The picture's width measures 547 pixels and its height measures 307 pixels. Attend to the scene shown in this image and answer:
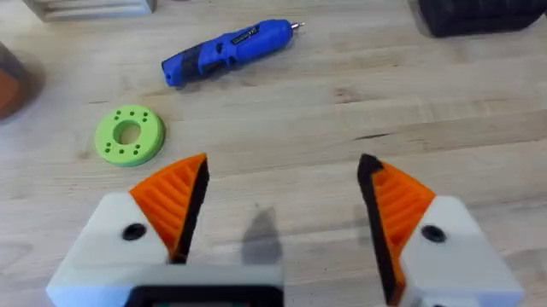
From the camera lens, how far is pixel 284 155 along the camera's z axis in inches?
17.18

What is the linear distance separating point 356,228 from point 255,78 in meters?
0.263

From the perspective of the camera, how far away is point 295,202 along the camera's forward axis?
412 millimetres

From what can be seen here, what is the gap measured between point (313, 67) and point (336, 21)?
101mm

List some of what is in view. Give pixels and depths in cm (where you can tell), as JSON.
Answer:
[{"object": "lime-green ring disc", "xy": [129, 135]}, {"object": "wooden table", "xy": [444, 111], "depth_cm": 46.3}]

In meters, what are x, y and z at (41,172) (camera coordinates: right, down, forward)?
(-0.321, 0.033, 0.425)

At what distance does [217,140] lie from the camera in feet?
1.457

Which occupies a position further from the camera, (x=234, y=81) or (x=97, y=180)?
(x=234, y=81)

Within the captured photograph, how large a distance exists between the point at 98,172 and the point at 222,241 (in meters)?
0.196

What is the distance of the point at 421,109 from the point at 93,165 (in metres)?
0.474

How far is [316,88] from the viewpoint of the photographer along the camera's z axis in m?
0.476

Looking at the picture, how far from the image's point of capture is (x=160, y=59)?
494 mm

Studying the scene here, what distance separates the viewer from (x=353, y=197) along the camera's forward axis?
415 mm

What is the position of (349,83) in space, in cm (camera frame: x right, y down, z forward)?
(11.1, -10.1, 47.9)

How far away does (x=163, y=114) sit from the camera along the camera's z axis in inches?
18.04

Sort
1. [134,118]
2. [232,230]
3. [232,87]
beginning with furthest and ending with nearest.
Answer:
[232,87]
[134,118]
[232,230]

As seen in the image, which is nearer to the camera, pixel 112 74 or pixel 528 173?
pixel 528 173

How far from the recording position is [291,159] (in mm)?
434
